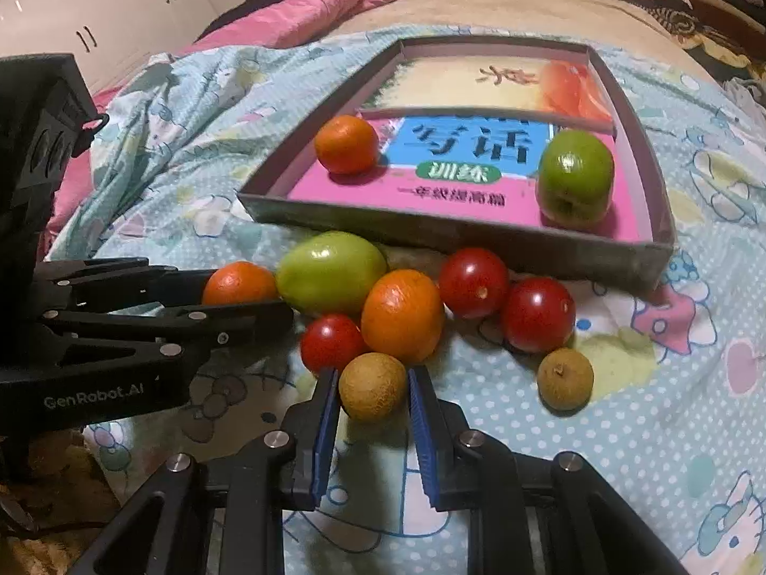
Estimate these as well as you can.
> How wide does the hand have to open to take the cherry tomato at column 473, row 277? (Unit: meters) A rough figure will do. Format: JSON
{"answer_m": 0.03}
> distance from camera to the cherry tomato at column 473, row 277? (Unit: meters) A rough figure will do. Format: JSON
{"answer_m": 0.12}
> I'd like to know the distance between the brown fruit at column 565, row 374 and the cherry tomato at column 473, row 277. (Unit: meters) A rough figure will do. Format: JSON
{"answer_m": 0.05}
